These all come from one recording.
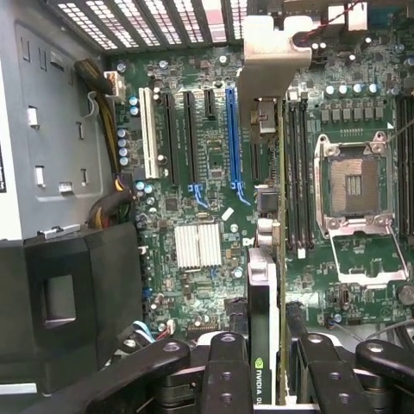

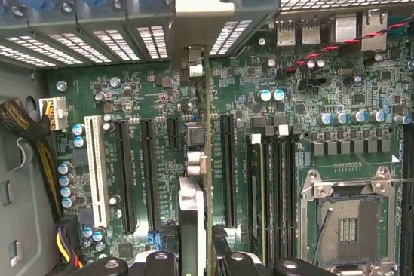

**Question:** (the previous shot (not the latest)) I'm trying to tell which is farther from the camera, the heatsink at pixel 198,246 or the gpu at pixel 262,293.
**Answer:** the heatsink

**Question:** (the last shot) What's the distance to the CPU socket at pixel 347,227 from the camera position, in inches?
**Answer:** 9.4 inches

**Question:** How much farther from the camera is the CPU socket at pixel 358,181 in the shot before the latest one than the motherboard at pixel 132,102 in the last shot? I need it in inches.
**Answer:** 4.1 inches

